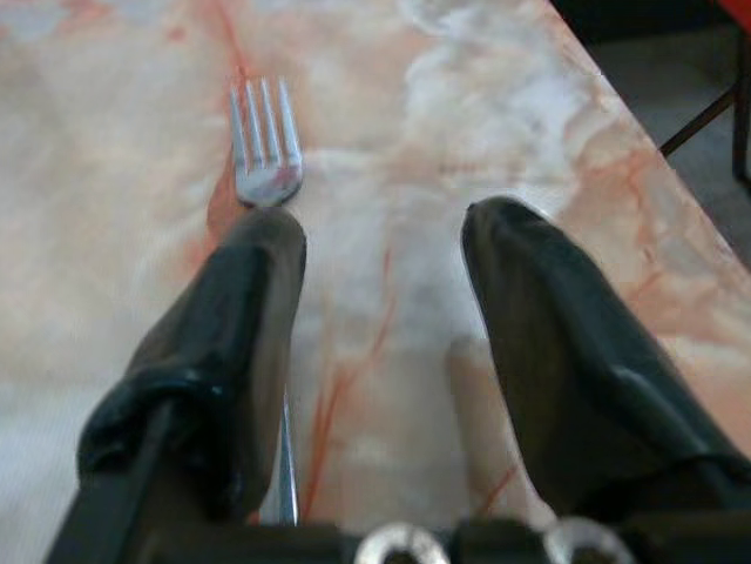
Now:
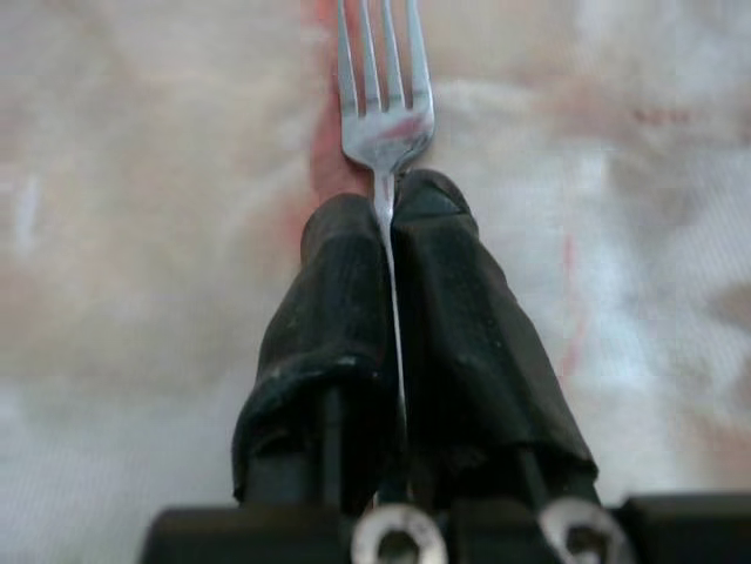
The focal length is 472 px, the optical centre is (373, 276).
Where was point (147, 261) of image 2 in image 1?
[80, 291]
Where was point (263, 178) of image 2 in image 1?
[172, 225]
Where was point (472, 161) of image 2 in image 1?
[324, 205]
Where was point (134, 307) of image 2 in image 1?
[70, 324]
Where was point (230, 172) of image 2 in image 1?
[147, 223]
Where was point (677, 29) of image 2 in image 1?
[473, 110]
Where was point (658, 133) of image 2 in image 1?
[455, 179]
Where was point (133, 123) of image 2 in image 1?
[70, 191]
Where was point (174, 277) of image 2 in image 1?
[102, 300]
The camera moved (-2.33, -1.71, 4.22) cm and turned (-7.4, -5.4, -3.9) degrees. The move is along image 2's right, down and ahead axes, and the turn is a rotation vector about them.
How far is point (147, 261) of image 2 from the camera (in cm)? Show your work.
Same point in image 1: (80, 291)
Lens distortion: small
Without the rotation = (80, 291) rotated by (7.4, 5.4, 3.9) degrees = (138, 213)
Disparity in y = 213 - 261 = -48 px
Pixels from centre = 213 - 276 = -63 px
Depth = (focal length * move down - pixels from centre * move ahead) / disparity = (472 * (-1.71) - (-63) * 4.22) / (-48) = (-807.12 - (-265.86)) / (-48) = -541.26 / (-48) = 11.3 cm
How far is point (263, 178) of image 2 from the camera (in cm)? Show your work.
Same point in image 1: (172, 225)
Lens distortion: small
Without the rotation = (172, 225) rotated by (7.4, 5.4, 3.9) degrees = (224, 153)
Disparity in x = 224 - 263 = -39 px
Pixels from centre = 224 - 373 = -149 px
Depth = (focal length * move right - pixels from centre * move ahead) / disparity = (472 * (-2.33) - (-149) * 4.22) / (-39) = (-1099.76 - (-628.78)) / (-39) = -470.98 / (-39) = 12.1 cm
